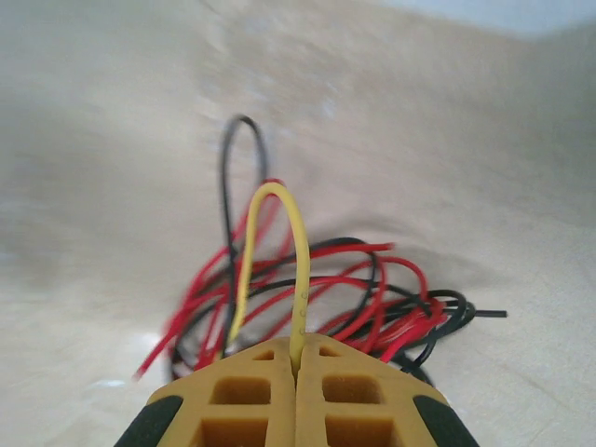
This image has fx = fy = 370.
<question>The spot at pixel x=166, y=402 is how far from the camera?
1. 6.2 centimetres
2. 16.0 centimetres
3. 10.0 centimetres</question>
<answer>1. 6.2 centimetres</answer>
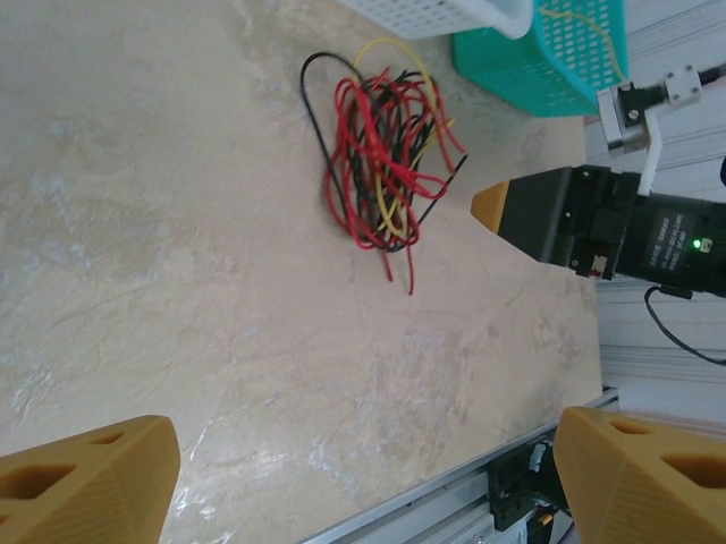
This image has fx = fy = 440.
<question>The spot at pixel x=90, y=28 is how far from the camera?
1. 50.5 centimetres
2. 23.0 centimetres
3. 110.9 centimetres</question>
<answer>2. 23.0 centimetres</answer>
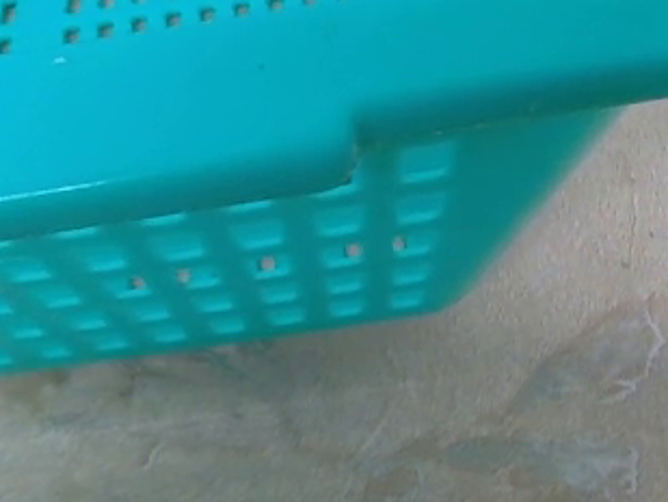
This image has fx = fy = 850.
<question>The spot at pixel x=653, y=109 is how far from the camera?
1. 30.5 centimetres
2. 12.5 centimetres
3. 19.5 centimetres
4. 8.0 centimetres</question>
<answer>3. 19.5 centimetres</answer>
